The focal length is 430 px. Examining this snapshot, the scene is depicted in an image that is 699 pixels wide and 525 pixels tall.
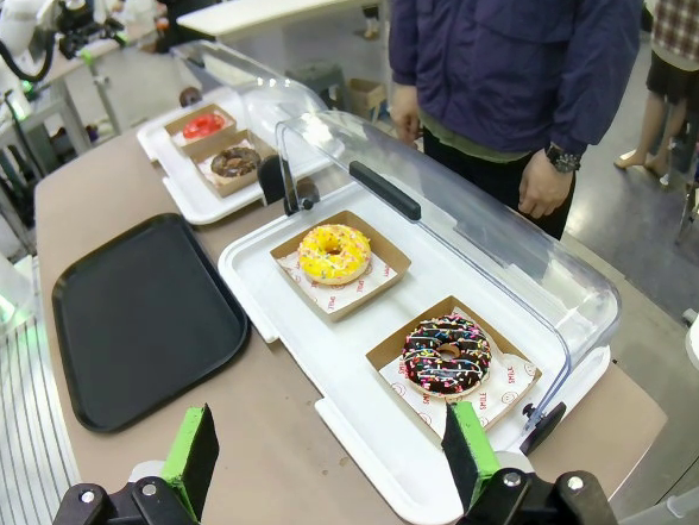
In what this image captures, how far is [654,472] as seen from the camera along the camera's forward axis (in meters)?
0.979

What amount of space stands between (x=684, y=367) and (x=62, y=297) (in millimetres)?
1767

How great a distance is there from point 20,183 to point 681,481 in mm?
3082

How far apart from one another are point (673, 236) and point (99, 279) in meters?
2.043

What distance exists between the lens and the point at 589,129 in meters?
0.500

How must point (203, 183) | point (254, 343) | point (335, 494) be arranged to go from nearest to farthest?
point (335, 494)
point (254, 343)
point (203, 183)

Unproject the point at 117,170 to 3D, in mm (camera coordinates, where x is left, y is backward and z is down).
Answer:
(532, -885, -215)

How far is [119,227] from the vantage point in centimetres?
73.6

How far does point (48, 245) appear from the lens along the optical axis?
2.420 ft

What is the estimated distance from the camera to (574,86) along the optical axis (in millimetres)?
485

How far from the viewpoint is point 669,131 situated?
5.515 ft

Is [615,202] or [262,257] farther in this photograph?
[615,202]

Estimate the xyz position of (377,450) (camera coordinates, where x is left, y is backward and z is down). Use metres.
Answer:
(-0.029, -0.412, 0.191)

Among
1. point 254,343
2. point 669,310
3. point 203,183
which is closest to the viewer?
point 254,343

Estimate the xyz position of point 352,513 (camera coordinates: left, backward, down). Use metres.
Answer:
(-0.003, -0.370, 0.241)

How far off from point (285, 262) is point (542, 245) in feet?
1.144

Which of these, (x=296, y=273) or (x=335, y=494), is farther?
(x=296, y=273)

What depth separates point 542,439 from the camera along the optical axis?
14.73 inches

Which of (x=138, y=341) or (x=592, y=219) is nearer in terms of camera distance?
(x=138, y=341)

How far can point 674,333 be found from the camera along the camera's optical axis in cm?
124.6

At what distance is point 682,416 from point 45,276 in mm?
1767

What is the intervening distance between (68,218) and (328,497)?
0.778 m

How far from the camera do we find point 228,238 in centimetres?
68.9
